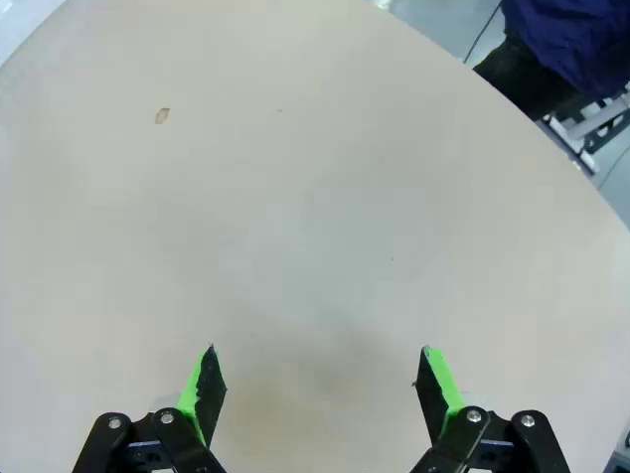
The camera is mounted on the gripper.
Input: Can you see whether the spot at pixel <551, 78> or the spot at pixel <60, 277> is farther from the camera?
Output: the spot at pixel <551, 78>
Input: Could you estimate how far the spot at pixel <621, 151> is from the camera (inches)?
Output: ~51 inches
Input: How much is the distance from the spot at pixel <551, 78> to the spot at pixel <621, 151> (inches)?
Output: ~53 inches
